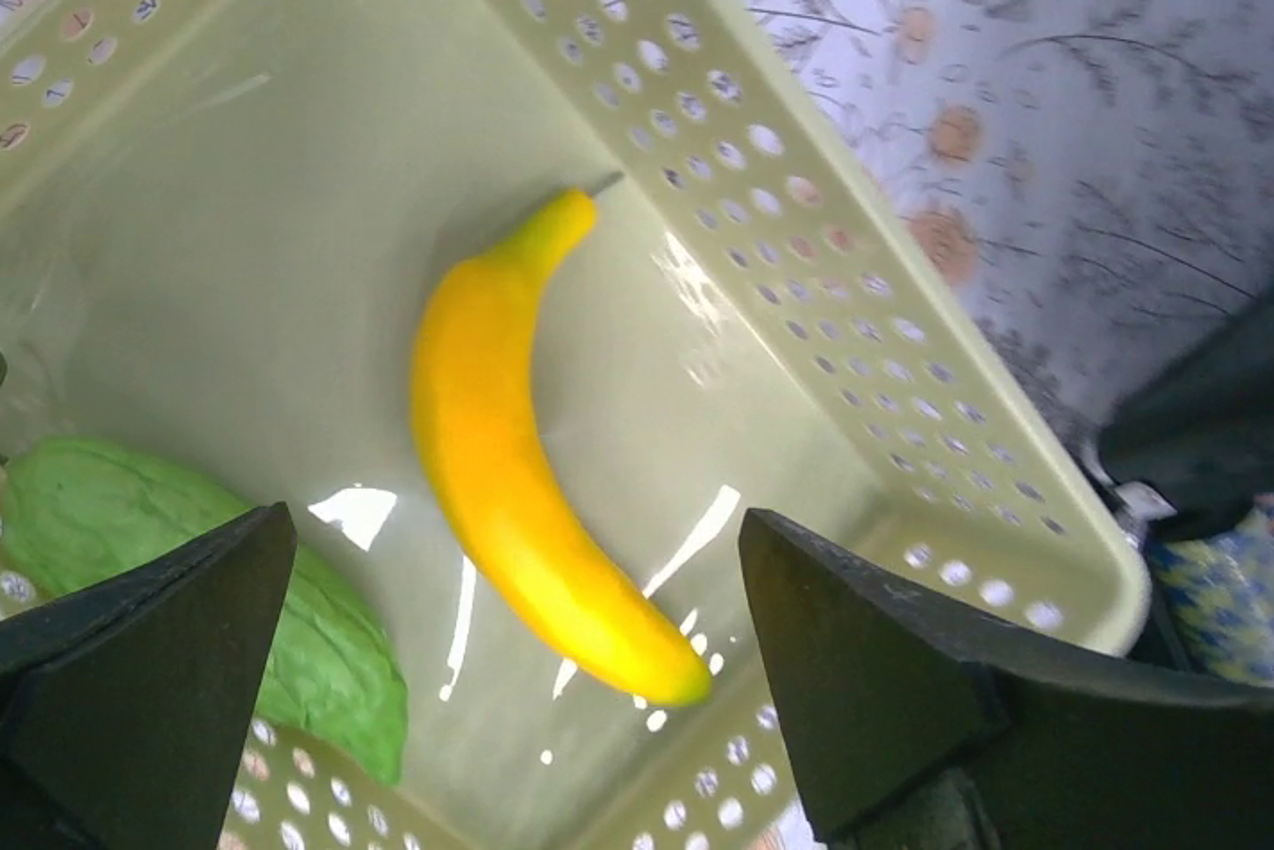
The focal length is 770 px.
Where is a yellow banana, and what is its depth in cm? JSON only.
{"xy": [534, 553], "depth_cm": 20.9}
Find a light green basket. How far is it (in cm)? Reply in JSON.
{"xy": [190, 206], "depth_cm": 21.0}
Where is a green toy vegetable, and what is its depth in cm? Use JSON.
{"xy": [106, 505], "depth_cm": 17.8}
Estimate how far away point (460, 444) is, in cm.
20.2
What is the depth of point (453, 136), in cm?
22.3
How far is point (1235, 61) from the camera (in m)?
0.28
